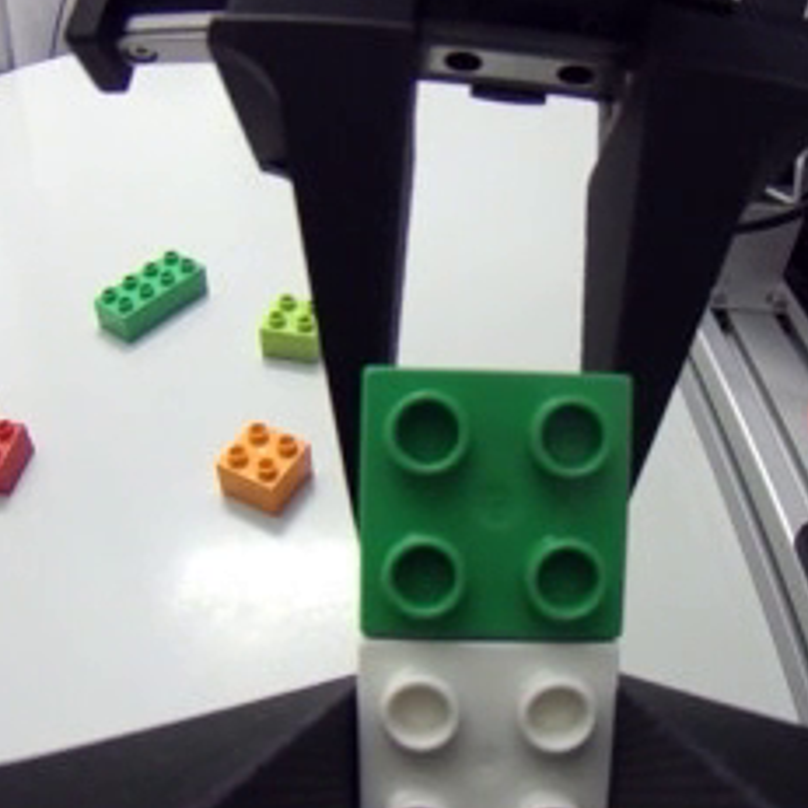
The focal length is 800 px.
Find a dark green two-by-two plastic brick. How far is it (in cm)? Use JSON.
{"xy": [494, 449], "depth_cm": 9.1}
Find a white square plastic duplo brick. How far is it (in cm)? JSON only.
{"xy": [487, 715], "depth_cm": 9.0}
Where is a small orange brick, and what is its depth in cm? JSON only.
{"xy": [271, 456], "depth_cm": 34.2}
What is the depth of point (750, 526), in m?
0.346
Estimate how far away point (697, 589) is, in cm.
33.7
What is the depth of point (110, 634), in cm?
29.5
